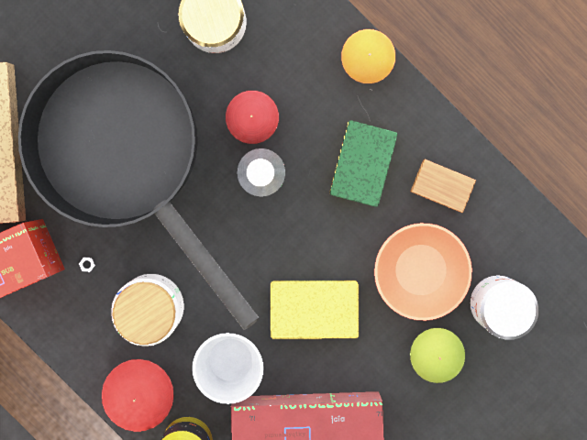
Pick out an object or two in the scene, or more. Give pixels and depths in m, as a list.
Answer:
- bottle [260, 172]: 1.947 m
- jar [147, 310]: 2.008 m

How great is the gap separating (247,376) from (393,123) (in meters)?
0.35

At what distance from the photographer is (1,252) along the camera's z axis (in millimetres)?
1965

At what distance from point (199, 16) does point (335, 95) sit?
8.23 inches

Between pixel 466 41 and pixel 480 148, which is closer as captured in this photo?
pixel 480 148

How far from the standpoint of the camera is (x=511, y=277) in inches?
83.54

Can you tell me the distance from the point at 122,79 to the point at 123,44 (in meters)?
0.04

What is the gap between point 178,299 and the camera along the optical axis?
205.3 centimetres

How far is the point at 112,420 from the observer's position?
207.4 cm

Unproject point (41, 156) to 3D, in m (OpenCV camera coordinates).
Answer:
(-0.300, -0.076, 2.114)

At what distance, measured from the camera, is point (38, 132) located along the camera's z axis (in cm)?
211.2

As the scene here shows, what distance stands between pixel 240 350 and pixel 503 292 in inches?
13.05

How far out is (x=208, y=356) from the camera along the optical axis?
6.927 feet

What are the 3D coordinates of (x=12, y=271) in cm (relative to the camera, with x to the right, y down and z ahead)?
(-31.2, 5.8, 196.5)

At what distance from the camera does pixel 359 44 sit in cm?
205.9

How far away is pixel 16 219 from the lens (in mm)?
2064

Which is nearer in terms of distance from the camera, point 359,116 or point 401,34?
point 359,116
